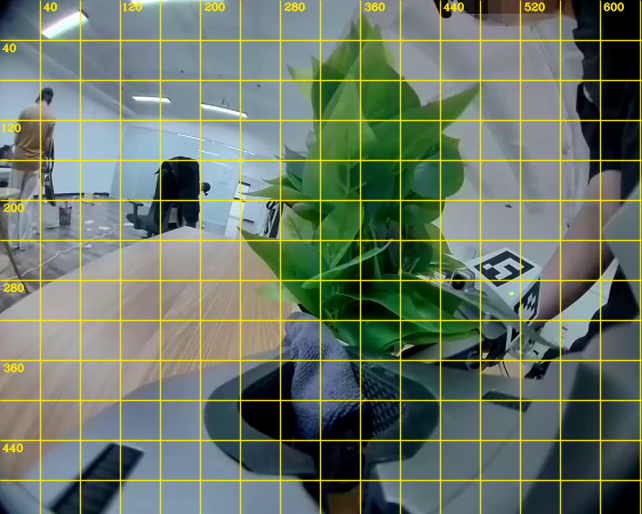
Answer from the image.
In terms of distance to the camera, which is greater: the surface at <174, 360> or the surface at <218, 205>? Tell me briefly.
Probably the surface at <218, 205>.
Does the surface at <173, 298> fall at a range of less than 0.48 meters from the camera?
Yes.
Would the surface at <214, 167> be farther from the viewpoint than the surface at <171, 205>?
Yes.
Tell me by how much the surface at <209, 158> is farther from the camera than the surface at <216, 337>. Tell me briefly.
Something like 3.74 meters.
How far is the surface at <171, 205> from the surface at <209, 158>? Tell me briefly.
Somewhere around 3.74 meters.
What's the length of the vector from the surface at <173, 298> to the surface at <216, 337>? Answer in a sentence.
It comes to 0.11 meters.
